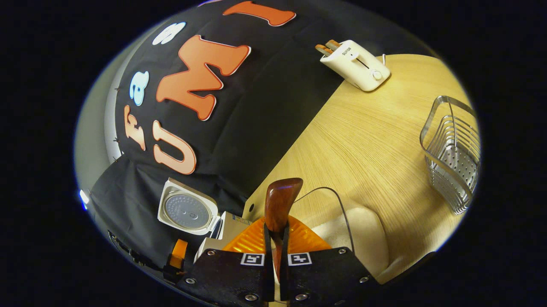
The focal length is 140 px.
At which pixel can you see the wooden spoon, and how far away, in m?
(280,209), 0.098 m

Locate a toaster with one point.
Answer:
(354, 64)

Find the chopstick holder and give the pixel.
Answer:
(453, 157)

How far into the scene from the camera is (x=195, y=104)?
1.418ft

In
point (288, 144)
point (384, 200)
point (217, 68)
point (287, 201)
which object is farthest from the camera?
point (288, 144)

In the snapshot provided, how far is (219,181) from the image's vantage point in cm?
72.5

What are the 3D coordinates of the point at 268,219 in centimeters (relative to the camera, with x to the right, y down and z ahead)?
(-0.6, 6.0, 10.3)

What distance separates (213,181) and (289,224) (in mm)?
713

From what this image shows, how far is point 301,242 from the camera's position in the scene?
8.5 cm

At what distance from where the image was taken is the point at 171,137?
511 mm

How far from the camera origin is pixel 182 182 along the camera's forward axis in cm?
66.4

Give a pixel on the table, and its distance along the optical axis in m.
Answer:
[363, 140], 0.270 m

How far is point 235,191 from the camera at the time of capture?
0.782 metres

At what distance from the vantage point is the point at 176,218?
15.40 inches

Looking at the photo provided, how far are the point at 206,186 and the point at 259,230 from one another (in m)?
0.744

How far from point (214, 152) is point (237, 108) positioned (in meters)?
0.256

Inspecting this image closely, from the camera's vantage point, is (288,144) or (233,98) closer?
(233,98)

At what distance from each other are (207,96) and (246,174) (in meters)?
0.463

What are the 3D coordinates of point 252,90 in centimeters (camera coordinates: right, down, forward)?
(-8.0, -27.1, 43.2)

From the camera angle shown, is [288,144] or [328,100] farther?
[288,144]

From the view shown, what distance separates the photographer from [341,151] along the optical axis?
12.91 inches
